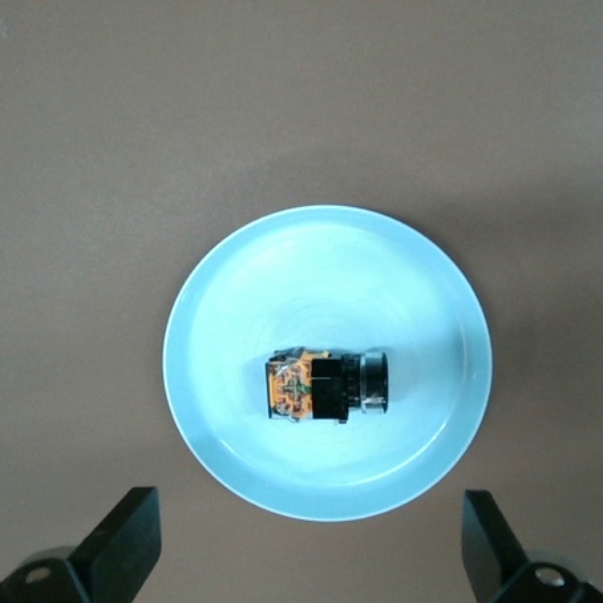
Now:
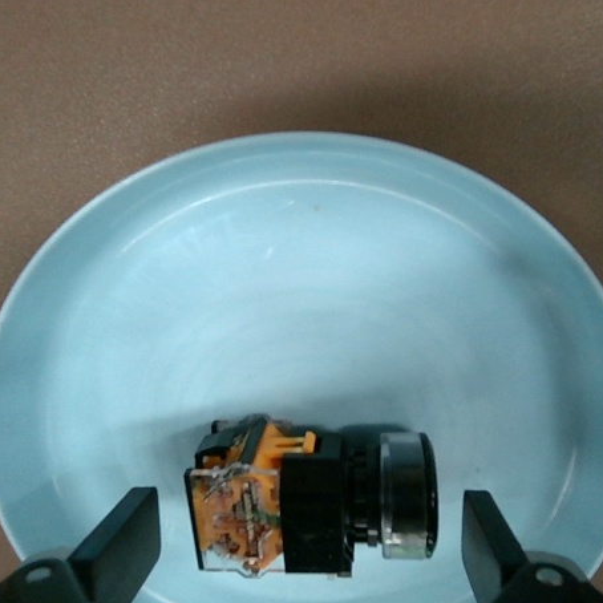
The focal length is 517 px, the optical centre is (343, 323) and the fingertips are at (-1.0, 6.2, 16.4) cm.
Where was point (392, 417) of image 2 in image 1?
[368, 348]
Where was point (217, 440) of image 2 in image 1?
[278, 353]
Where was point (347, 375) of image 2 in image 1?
[344, 324]
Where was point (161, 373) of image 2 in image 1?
[250, 323]
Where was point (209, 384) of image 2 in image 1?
[274, 328]
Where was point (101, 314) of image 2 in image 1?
[223, 292]
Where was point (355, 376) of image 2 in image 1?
[348, 325]
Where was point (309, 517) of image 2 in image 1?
[325, 386]
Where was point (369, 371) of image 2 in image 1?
[356, 321]
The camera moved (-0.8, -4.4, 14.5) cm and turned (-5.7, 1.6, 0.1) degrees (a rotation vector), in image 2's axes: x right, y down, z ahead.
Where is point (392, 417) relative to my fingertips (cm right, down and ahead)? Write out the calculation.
Match in image 1: (368, 348)
Lens distortion: small
Corrected for the turn = (368, 348) rotated by (5.7, -1.6, -0.1) degrees = (354, 296)
Parallax in y = 296 − 417 = -121 px
Pixels from centre = 296 − 323 = -27 px
Depth = (focal length × move down − pixels from centre × move ahead) / parallax = (517 × (-4.4) − (-27) × 14.5) / (-121) = (-2274.8 − (-391.5)) / (-121) = -1883.3 / (-121) = 15.6 cm
Right of the camera = (x − centre x) × depth / focal length = (392 − 343) × 15.6 / 517 = 1.5 cm
Down from the camera = (y − centre y) × depth / focal length = (417 − 323) × 15.6 / 517 = 2.8 cm
From the fingertips = (right, down, depth) − fingertips = (1.5, 2.8, 15.6) − (-1.0, 6.2, 16.4) = (2.5, -3.4, -0.8) cm
Between the fingers? no
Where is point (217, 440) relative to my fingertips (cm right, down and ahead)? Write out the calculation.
Match in image 1: (278, 353)
Lens distortion: small
Corrected for the turn = (278, 353) rotated by (5.7, -1.6, -0.1) degrees = (263, 302)
Parallax in y = 302 − 440 = -138 px
Pixels from centre = 302 − 323 = -21 px
Depth = (focal length × move down − pixels from centre × move ahead) / parallax = (517 × (-4.4) − (-21) × 14.5) / (-138) = (-2274.8 − (-304.5)) / (-138) = -1970.3 / (-138) = 14.3 cm
Right of the camera = (x − centre x) × depth / focal length = (217 − 343) × 14.3 / 517 = -3.5 cm
Down from the camera = (y − centre y) × depth / focal length = (440 − 323) × 14.3 / 517 = 3.2 cm
From the fingertips = (right, down, depth) − fingertips = (-3.5, 3.2, 14.3) − (-1.0, 6.2, 16.4) = (-2.5, -3.0, -2.1) cm
Between the fingers? no
